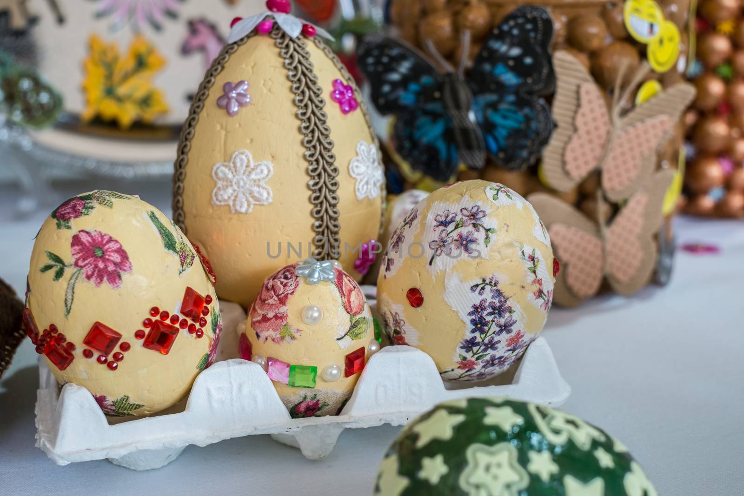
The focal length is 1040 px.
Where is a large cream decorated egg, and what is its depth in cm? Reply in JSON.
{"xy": [276, 161], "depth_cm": 32.7}
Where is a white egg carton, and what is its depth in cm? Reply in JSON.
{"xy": [262, 406], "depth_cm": 30.6}
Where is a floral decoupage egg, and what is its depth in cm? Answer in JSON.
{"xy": [121, 303], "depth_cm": 28.9}
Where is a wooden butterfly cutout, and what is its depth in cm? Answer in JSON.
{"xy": [607, 131], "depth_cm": 41.5}
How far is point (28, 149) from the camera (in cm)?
54.0
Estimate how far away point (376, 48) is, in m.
0.417
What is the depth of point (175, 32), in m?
0.573
